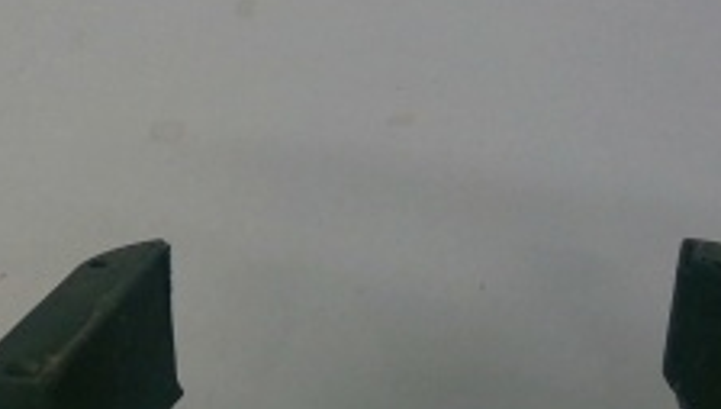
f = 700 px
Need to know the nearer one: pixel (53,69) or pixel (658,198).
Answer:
Pixel (658,198)
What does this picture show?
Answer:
It shows a plain, pale grey surface with a few faint marks, and two dark gripper fingers at the lower left and right edges.
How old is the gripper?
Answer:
I can't tell its age from the photo.
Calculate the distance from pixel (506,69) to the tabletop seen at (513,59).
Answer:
Roughly 0.3 centimetres
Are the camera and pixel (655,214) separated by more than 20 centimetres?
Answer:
Nope
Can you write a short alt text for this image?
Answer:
Two dark gripper fingers held open over a bare, pale grey surface.
